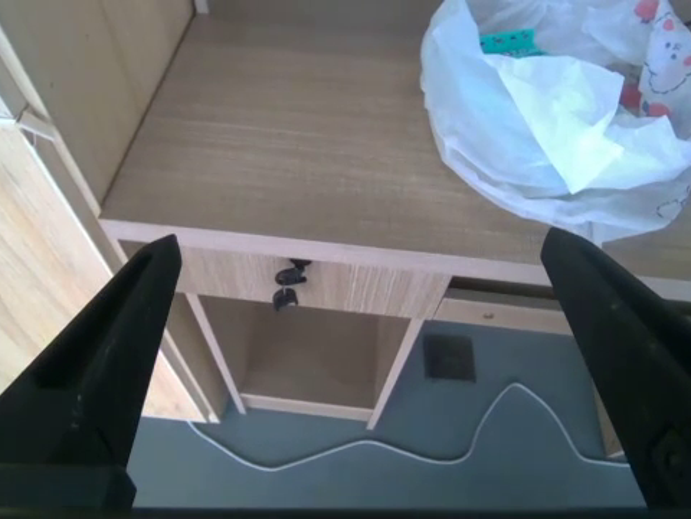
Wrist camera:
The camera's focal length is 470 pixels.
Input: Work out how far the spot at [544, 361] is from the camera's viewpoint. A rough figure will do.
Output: Approx. 113 centimetres
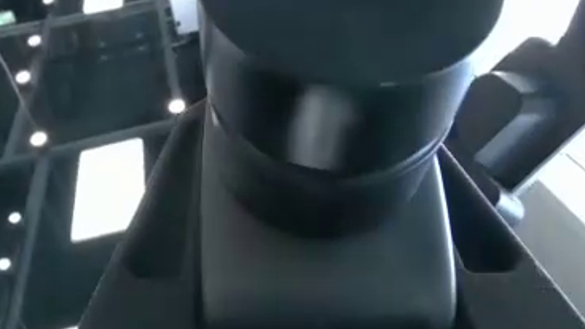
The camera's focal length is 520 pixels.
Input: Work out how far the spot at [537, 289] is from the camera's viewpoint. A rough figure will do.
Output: Approx. 8 centimetres
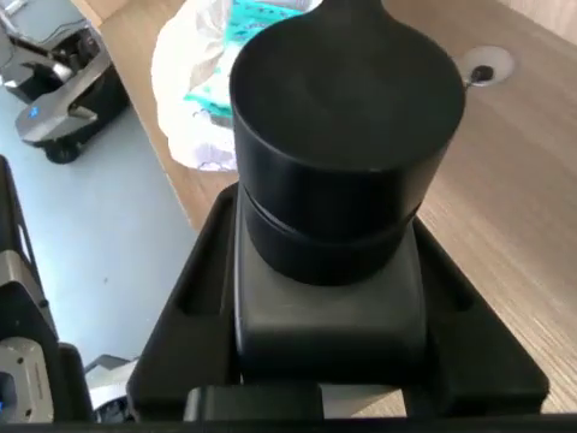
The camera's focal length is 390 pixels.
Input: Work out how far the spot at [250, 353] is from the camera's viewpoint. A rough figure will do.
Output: Approx. 7 centimetres
